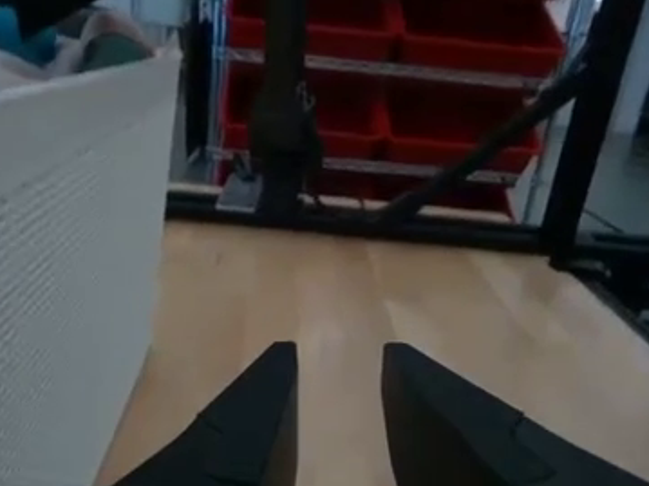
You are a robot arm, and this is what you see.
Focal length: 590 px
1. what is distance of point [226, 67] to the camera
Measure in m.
2.140 m
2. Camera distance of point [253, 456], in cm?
6.3 cm
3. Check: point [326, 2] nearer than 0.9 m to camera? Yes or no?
no
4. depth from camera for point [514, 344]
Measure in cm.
52.4 cm
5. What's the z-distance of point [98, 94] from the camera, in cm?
20.1 cm
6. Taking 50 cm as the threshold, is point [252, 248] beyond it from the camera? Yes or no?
yes
